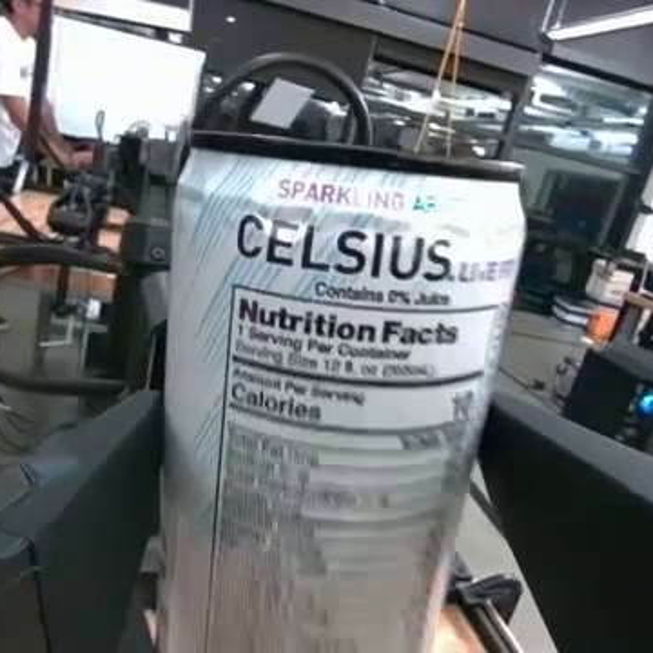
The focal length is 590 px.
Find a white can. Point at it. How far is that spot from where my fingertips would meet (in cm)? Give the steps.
Where the fingertips would meet: pixel (335, 421), depth ≈ 10.9 cm
White can: pixel (327, 389), depth ≈ 7.3 cm
Forward = object depth − fingertip depth = 7.3 − 10.9 = -3.6 cm
Right of the fingertips ≈ -0.4 cm
Down from the fingertips ≈ -1.0 cm
Distance = √(forward² + right² + down²) = √((-3.6)² + (-0.4)² + (-1.0)²) = 3.8 cm
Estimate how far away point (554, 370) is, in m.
4.168
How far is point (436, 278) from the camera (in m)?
0.072
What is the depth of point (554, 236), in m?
5.068
